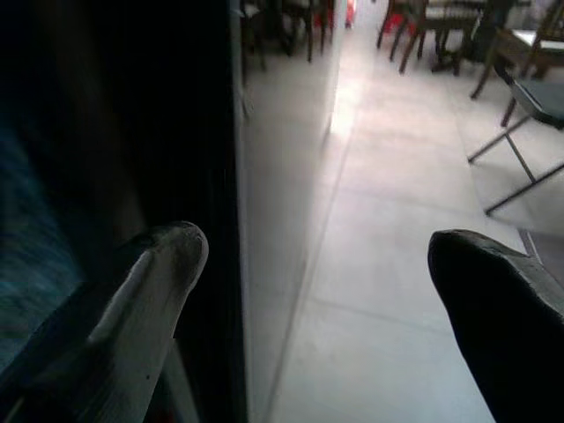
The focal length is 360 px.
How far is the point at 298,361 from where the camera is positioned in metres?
0.863

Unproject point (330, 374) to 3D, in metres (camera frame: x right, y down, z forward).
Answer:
(0.120, 0.397, 0.848)

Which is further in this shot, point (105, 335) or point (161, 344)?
point (161, 344)

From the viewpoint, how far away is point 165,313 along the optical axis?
0.081m

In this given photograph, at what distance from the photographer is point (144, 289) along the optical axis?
0.069 metres

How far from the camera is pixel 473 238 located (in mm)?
87

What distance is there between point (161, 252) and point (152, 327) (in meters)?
0.015

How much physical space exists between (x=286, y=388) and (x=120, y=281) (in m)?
0.861

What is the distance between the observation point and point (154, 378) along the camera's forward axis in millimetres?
77

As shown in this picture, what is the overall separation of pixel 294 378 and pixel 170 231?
0.853 meters

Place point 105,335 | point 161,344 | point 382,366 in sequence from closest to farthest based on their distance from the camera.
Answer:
point 105,335
point 161,344
point 382,366

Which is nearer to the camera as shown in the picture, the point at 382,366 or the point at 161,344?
the point at 161,344

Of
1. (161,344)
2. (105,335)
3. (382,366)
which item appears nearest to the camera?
(105,335)

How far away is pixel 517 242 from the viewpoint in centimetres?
120.0

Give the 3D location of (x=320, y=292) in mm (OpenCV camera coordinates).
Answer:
(110, 235, 989)

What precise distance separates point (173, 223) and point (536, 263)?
8.4cm

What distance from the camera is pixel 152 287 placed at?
7.2 centimetres

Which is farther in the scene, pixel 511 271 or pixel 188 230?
pixel 188 230

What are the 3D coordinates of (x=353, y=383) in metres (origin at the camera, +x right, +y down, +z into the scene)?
(0.172, 0.414, 0.835)

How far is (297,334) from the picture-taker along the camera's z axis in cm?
90.7

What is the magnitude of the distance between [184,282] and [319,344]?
87.0 cm

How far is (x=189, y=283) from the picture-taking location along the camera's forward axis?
0.098 meters
